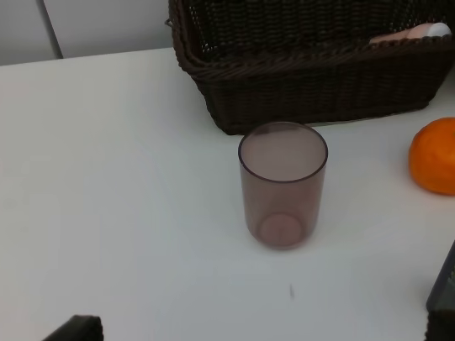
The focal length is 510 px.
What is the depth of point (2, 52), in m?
0.691
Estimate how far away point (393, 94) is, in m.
0.537
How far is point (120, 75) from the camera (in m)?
0.634
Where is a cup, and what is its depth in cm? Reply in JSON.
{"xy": [283, 185], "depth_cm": 37.7}
